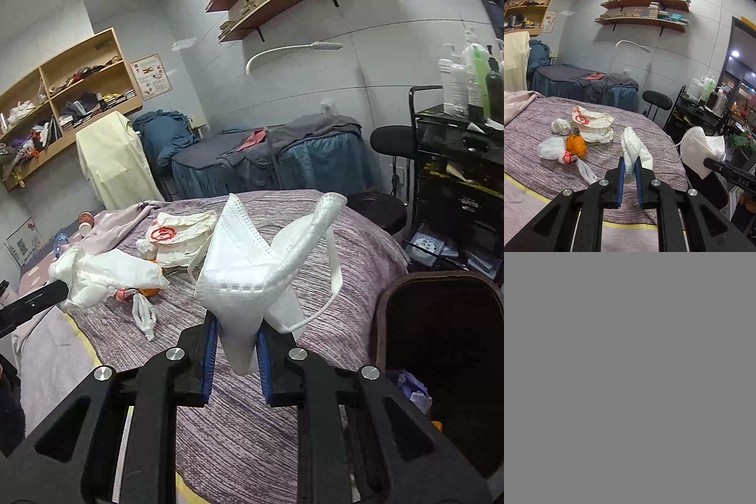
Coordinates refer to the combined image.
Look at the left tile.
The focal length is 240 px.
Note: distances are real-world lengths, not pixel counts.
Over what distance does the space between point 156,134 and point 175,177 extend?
25.61 inches

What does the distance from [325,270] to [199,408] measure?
0.195 metres

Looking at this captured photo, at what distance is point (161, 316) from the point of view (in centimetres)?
33.5

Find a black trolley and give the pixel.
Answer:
[468,174]

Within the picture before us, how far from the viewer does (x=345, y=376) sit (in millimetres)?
72

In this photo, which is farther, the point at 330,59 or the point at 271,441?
the point at 330,59

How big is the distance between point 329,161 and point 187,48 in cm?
248.5

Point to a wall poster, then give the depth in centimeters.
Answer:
[151, 76], 212.5 centimeters

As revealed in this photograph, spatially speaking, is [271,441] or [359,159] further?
[359,159]

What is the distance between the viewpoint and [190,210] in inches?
23.98

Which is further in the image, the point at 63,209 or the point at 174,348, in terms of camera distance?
the point at 63,209

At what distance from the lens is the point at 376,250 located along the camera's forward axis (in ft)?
1.052

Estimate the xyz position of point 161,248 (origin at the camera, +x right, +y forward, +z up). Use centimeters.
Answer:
(-15.8, 39.7, 0.7)

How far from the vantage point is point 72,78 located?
44.10 inches

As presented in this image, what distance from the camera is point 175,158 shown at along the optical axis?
1946mm

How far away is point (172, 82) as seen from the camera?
2.291m

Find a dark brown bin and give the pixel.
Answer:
(449,368)

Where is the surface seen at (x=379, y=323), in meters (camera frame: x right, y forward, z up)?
(0.151, 0.244, -0.084)

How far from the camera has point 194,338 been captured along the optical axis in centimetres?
8.9

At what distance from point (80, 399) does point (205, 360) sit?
0.046 metres
